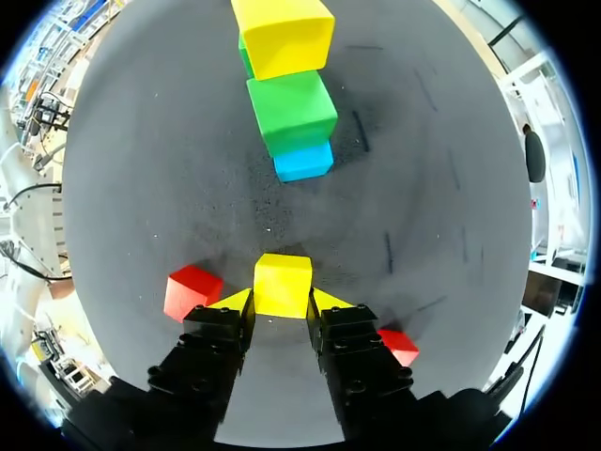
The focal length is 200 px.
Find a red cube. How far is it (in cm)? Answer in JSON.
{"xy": [397, 342], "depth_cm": 10.8}
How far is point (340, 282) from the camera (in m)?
0.128
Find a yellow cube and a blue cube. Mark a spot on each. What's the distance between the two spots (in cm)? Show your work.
Yellow cube: at (283, 276), depth: about 10.0 cm
Blue cube: at (312, 162), depth: about 9.7 cm
Gap across the image: about 6.0 cm
Depth gap = 10.0 - 9.7 = 0.3 cm
Distance = sqrt(gap across the image^2 + depth gap^2) = sqrt(6.0^2 + 0.3^2) = 6.0 cm
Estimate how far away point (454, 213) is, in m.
0.121
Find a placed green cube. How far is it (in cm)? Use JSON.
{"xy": [295, 112], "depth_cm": 6.6}
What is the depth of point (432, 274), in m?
0.124
